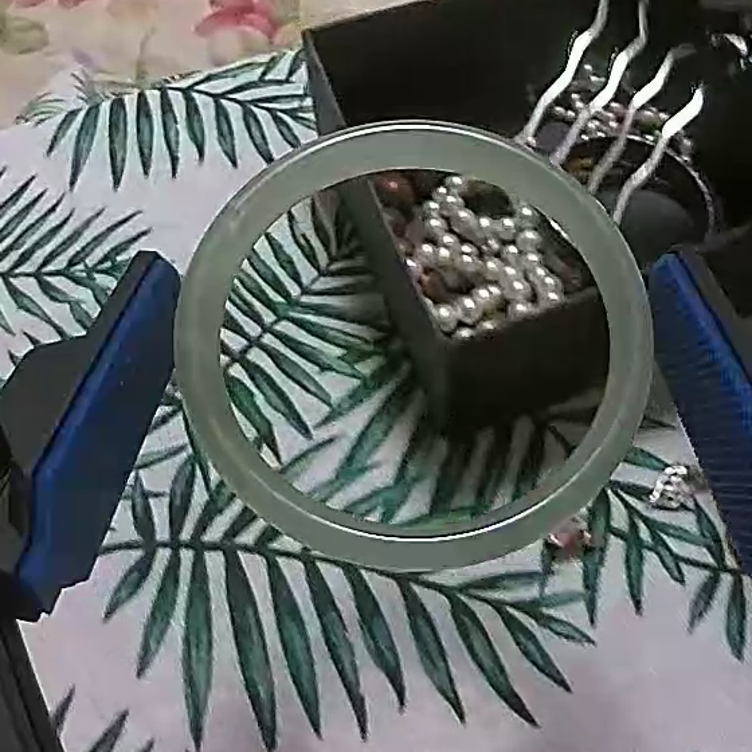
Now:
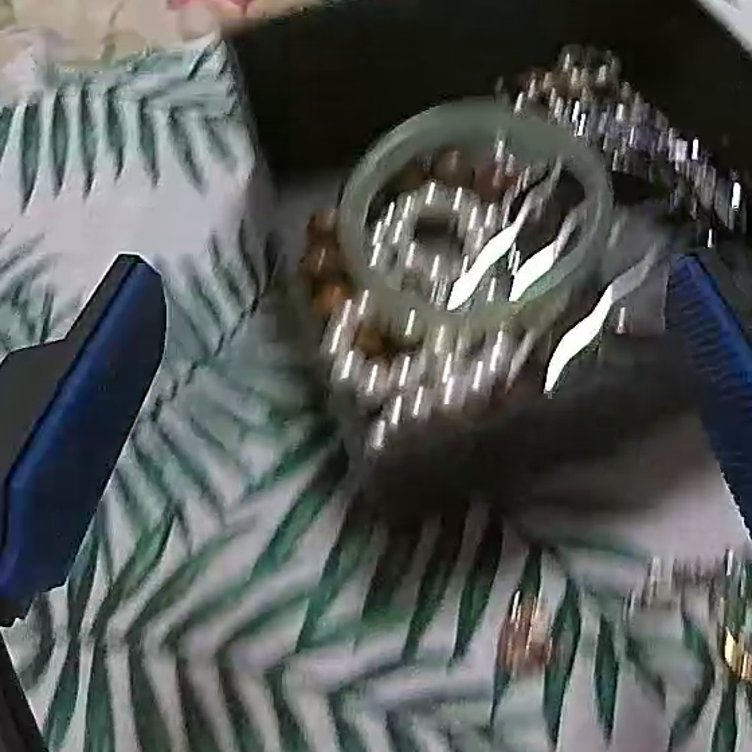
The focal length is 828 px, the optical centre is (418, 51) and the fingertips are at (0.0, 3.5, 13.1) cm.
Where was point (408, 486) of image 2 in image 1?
[465, 406]
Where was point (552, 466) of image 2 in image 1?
[585, 388]
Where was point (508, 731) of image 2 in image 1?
[553, 606]
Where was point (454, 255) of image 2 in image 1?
[499, 218]
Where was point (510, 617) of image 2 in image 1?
[553, 511]
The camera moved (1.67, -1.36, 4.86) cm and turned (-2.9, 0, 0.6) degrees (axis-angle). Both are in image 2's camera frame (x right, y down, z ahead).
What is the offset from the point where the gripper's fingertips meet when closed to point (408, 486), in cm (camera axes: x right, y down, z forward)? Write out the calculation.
Match in image 1: (465, 406)
Lens distortion: too large to triangulate
Estimated depth ≈ 15.0 cm
Right of the camera ≈ -0.2 cm
Down from the camera ≈ 8.8 cm
From the fingertips = (right, down, depth) − fingertips = (-0.2, 8.8, 15.0) − (0.0, 3.5, 13.1) = (-0.2, 5.3, 1.9) cm
Between the fingers? no
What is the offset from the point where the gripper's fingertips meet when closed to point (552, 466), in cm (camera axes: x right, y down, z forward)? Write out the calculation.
Match in image 1: (585, 388)
Lens distortion: too large to triangulate
Estimated depth ≈ 17.6 cm
Right of the camera ≈ 3.2 cm
Down from the camera ≈ 9.8 cm
From the fingertips = (right, down, depth) − fingertips = (3.2, 9.8, 17.6) − (0.0, 3.5, 13.1) = (3.2, 6.3, 4.5) cm
Between the fingers? no
